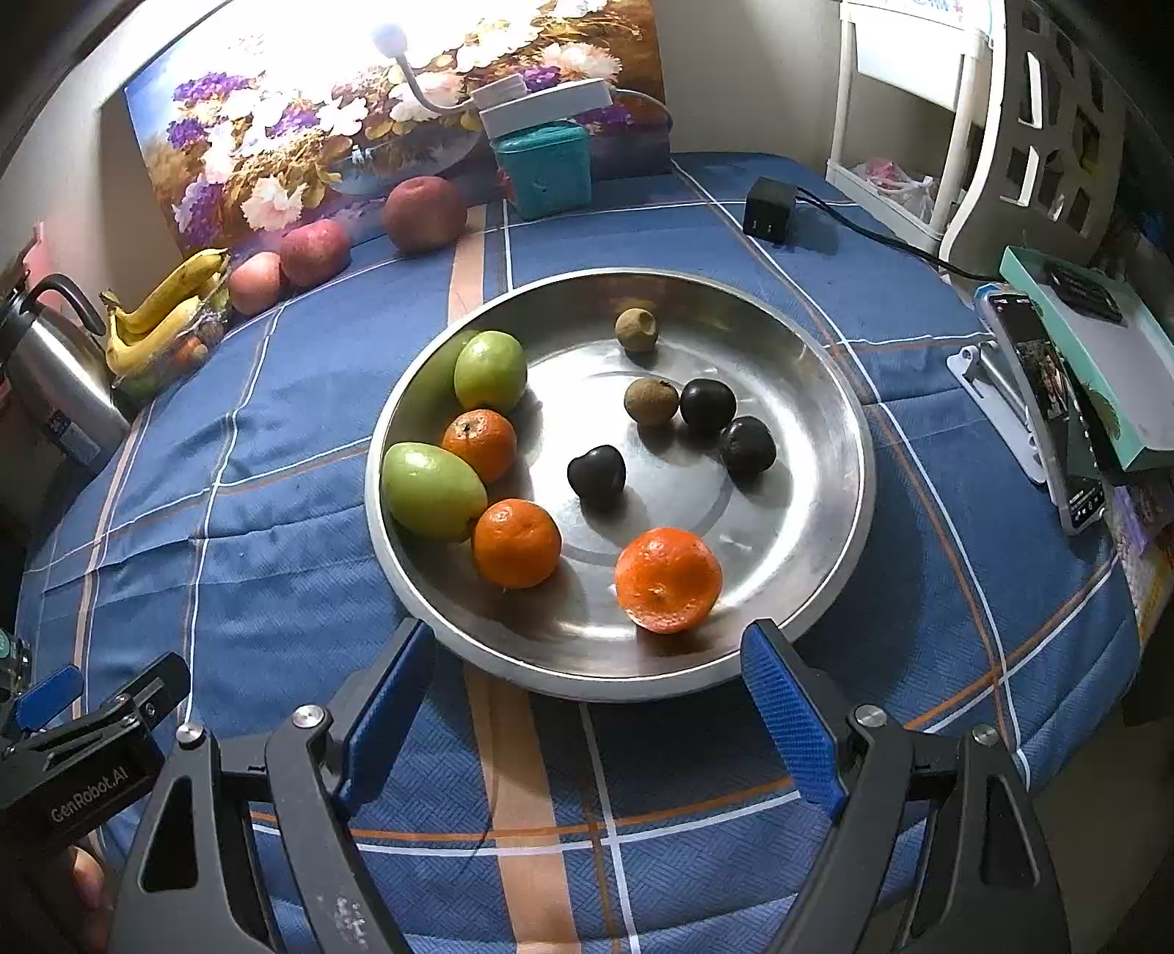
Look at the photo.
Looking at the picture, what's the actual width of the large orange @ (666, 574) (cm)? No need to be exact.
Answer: 4 cm
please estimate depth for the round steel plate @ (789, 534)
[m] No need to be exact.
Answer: 0.19 m
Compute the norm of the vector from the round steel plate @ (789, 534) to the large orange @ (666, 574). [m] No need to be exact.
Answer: 0.07 m
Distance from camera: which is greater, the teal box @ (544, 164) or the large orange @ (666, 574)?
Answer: the teal box
